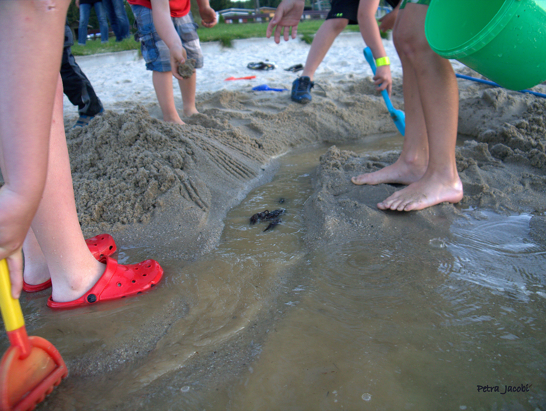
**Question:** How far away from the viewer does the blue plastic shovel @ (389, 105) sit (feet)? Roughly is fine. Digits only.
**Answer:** 5

